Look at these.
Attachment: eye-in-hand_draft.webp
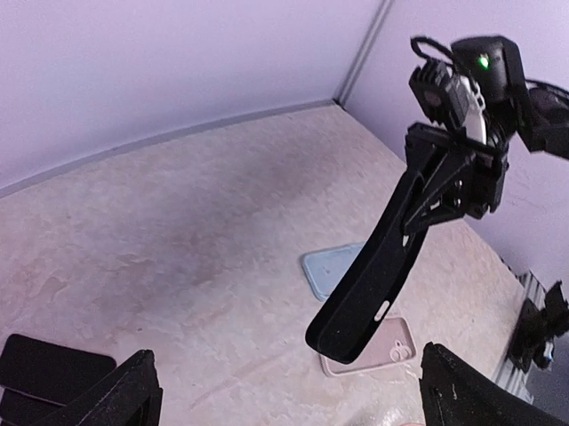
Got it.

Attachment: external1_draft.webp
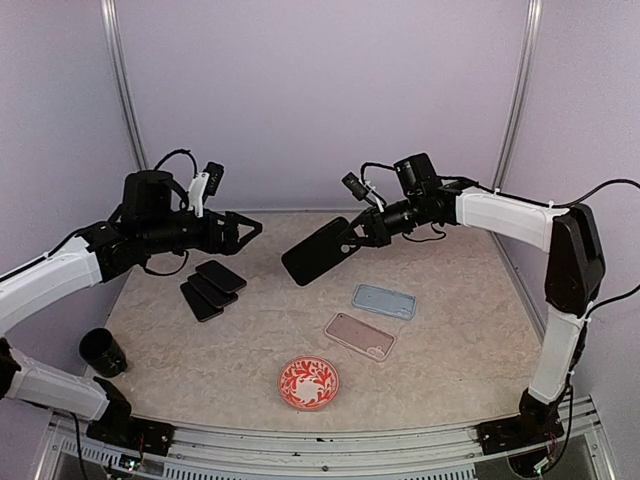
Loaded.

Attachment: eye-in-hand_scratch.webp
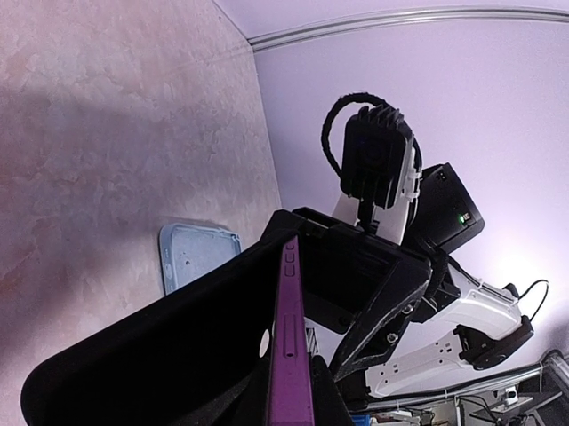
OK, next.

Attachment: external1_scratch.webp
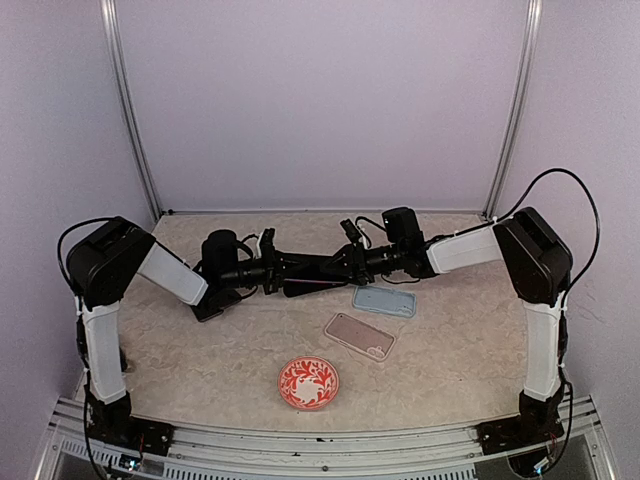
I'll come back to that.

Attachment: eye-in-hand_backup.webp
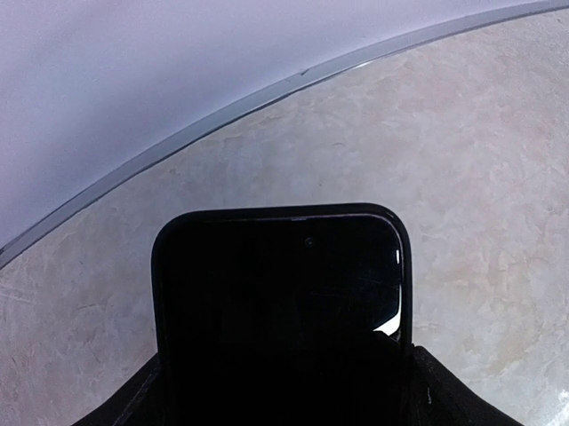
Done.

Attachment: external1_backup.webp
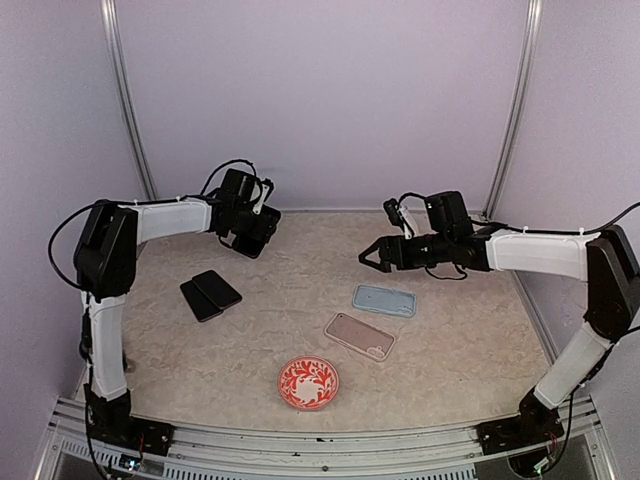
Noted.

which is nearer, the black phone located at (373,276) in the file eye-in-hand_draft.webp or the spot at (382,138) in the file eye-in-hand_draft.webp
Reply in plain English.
Going with the black phone located at (373,276) in the file eye-in-hand_draft.webp.
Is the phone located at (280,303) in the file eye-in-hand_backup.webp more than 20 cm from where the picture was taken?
No
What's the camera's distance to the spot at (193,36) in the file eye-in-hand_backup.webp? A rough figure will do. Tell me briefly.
Roughly 22 cm.
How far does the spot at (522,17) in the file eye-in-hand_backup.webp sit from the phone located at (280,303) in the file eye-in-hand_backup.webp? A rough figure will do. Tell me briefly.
Roughly 47 cm.
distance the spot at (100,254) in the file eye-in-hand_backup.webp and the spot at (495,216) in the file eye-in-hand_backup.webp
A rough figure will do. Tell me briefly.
Close to 33 cm.
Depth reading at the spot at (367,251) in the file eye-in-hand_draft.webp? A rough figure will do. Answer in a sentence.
The camera is 20 cm from the spot at (367,251) in the file eye-in-hand_draft.webp.
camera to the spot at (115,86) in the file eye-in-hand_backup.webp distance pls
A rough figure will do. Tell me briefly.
Maybe 23 cm.
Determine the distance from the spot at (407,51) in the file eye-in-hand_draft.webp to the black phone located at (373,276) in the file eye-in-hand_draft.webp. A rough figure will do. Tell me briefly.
Around 73 cm.
